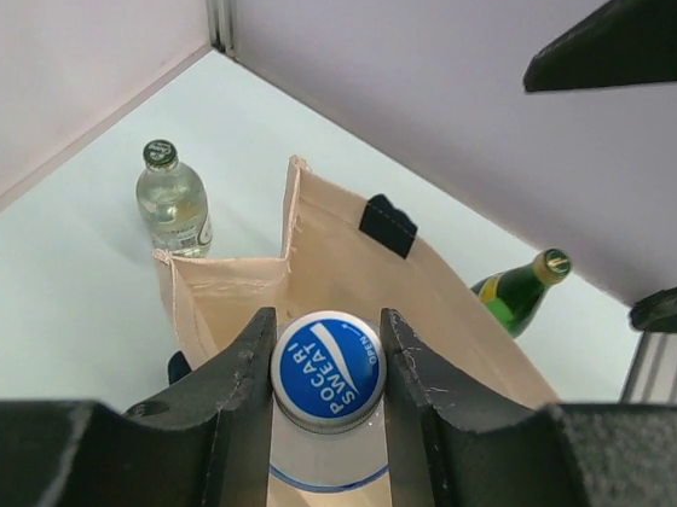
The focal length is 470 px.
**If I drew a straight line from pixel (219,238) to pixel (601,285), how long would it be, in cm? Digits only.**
51.9

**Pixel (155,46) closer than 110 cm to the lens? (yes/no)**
yes

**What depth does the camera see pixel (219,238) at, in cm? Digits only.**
56.0

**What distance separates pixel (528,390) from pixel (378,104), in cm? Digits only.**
49.0

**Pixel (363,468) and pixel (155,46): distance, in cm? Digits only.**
65.7

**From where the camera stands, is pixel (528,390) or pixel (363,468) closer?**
pixel (363,468)

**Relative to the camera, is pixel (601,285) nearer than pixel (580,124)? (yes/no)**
no

